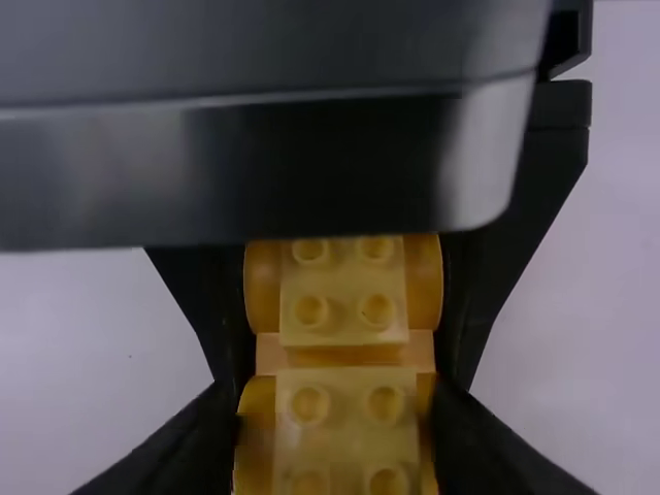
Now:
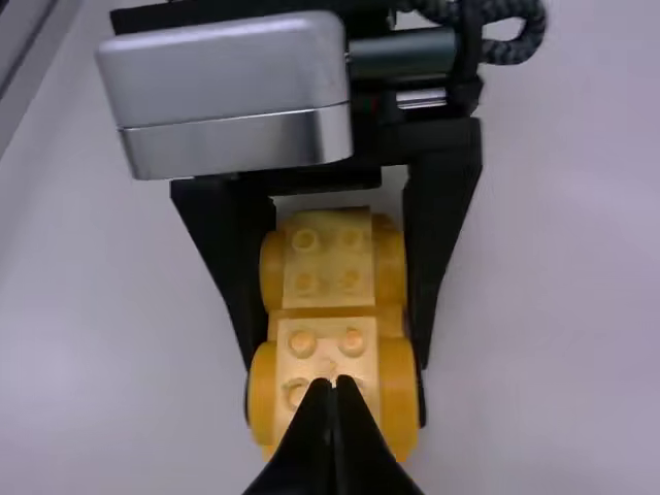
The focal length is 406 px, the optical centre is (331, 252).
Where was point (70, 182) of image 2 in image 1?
out of view
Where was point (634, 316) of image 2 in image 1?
out of view
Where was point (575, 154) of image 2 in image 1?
[635, 118]
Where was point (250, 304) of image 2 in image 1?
[233, 333]
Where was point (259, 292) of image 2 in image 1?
[245, 314]
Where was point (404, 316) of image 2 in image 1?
[438, 342]
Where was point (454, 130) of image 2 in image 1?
[557, 98]
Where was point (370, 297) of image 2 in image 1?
[404, 331]
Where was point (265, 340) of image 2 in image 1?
[253, 375]
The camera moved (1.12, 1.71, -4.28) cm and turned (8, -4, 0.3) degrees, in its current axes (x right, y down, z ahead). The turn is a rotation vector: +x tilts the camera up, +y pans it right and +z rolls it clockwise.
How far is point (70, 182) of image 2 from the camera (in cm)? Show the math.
In image 1: out of view, so can't triangulate
Depth by eye ≈ 23.3 cm
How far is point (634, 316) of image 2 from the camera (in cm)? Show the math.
In image 1: out of view, so can't triangulate
Depth by eye ≈ 16.2 cm
